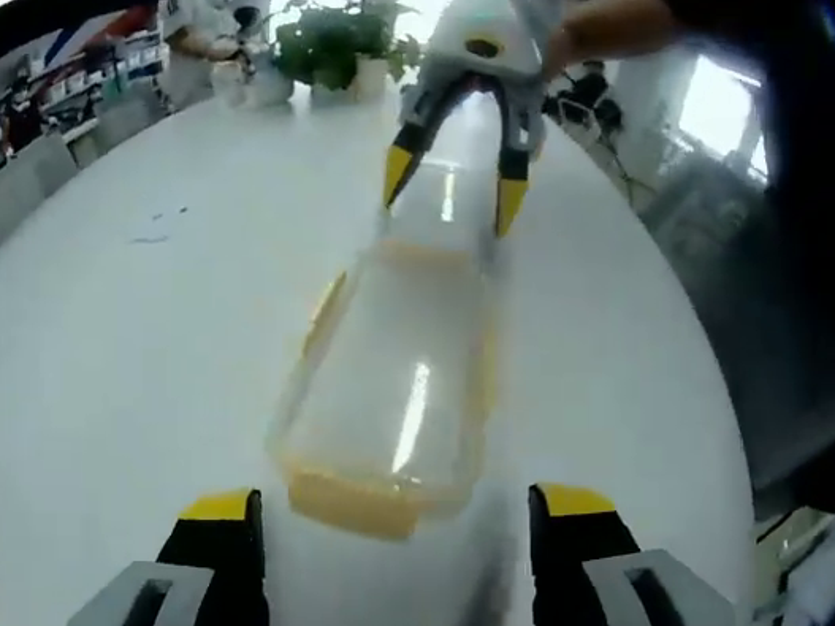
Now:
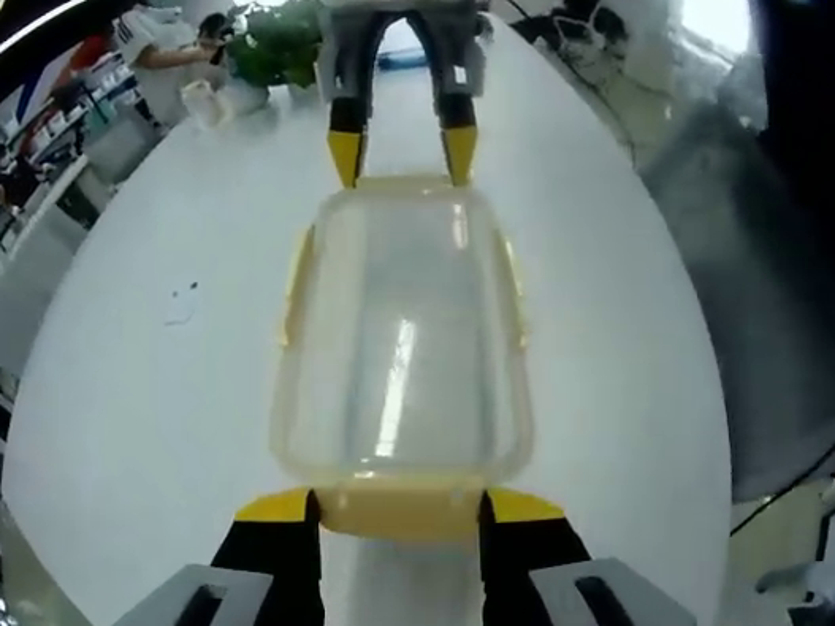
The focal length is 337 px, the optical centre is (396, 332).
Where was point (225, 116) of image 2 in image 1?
[247, 101]
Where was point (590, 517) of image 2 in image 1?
[635, 491]
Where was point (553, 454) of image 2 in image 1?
[589, 417]
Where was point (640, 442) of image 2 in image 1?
[668, 418]
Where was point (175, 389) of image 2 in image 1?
[129, 302]
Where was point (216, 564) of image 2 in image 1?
on the gripper
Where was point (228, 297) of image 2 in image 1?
[221, 226]
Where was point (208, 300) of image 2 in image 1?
[196, 227]
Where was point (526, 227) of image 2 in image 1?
[540, 224]
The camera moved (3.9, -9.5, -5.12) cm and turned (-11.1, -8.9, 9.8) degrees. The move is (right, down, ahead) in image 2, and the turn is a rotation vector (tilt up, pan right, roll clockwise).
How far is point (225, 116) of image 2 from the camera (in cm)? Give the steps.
Match in image 1: (247, 101)
Lens distortion: too large to triangulate
Estimated depth: about 67.3 cm
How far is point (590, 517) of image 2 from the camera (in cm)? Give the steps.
Match in image 1: (635, 491)
Lens distortion: too large to triangulate
Estimated depth: about 19.0 cm
